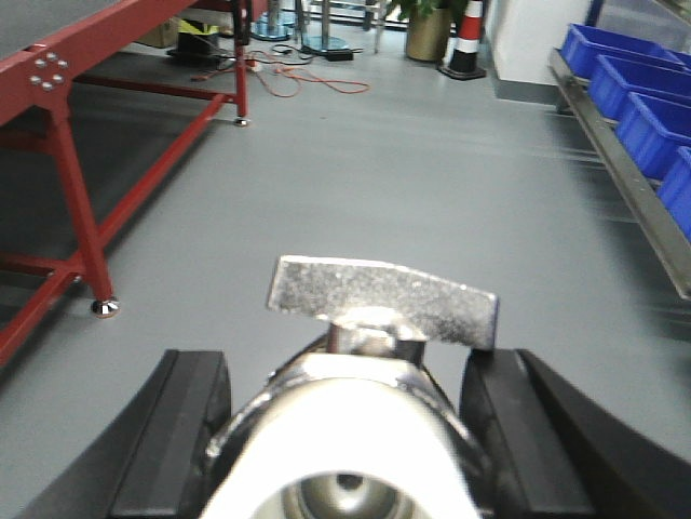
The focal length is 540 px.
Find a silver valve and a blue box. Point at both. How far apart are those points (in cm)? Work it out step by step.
Silver valve: pixel (384, 308), depth ≈ 11.5 cm
Blue box: pixel (586, 42), depth ≈ 237.7 cm
Gap in the image plane ≈ 137.8 cm
Depth gap = 237.7 - 11.5 = 226.2 cm
Distance = √(gap in the image plane² + depth gap²) = √(137.8² + 226.2²) = 264.9 cm
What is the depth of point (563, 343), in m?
1.62
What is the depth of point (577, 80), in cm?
238.9
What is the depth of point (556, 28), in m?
2.80
